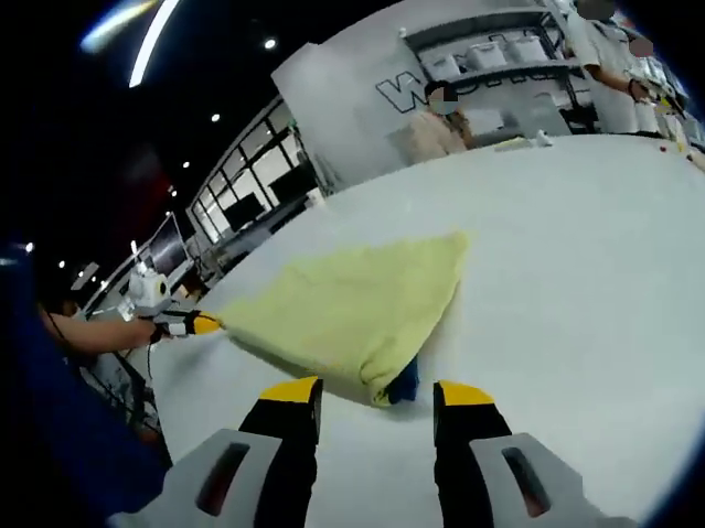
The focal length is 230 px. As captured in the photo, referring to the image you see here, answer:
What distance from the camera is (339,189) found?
285.3cm

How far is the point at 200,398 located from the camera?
244mm

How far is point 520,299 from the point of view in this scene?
0.529ft

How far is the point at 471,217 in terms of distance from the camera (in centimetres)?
32.1

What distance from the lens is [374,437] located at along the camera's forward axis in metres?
0.13

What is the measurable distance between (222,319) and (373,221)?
0.37m

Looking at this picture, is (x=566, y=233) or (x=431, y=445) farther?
(x=566, y=233)

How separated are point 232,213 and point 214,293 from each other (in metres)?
2.44

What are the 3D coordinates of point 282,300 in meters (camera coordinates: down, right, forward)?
(0.056, -0.108, 0.351)

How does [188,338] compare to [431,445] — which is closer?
[431,445]

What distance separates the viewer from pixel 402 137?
1357 millimetres

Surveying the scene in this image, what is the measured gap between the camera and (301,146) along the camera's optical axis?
2543mm

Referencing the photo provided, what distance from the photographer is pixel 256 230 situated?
245.2 centimetres

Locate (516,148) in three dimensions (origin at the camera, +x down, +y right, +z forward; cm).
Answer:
(-40.6, 54.4, 58.0)

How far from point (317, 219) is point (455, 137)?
3.807ft

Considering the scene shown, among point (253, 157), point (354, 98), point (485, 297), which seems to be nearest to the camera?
point (485, 297)

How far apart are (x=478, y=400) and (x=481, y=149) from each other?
0.98 m

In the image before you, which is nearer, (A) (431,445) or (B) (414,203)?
(A) (431,445)

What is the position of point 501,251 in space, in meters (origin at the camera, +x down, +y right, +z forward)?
(-0.016, 0.165, 0.225)

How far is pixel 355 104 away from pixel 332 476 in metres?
2.93

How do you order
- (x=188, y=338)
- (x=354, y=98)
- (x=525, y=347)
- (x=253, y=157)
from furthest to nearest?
(x=253, y=157) > (x=354, y=98) > (x=188, y=338) > (x=525, y=347)

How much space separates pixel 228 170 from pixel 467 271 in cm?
527.8

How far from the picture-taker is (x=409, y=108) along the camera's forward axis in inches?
84.04
